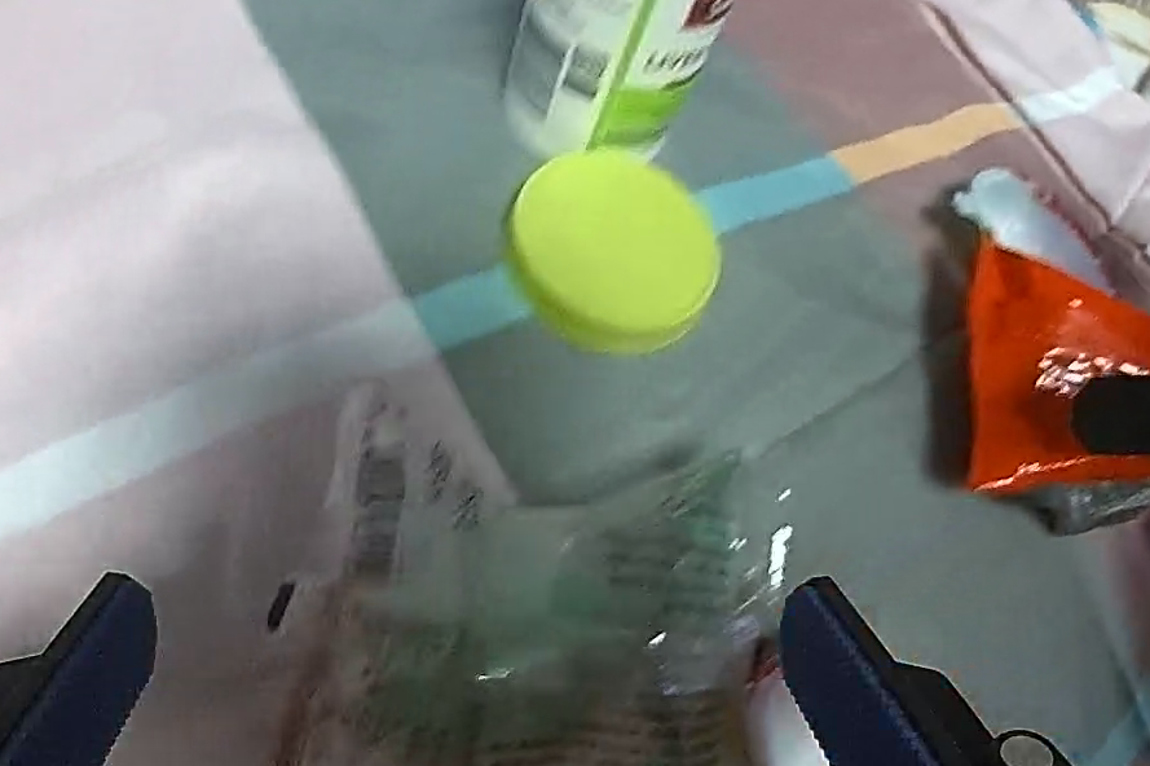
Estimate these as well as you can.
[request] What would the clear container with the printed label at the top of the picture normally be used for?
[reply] It would normally be used to hold and store a product.
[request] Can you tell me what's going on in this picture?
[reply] Two dark gripper fingers reach over a patterned cloth holding a round yellow-green lid, a labelled container, a shiny orange-red packet and some clear printed plastic packaging.
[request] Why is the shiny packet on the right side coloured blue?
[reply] It isn't blue; the shiny packet on the right is orange-red.
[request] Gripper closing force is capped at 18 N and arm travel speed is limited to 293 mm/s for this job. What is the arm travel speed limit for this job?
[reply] 293 mm/s
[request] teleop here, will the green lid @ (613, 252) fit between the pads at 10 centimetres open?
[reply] yes
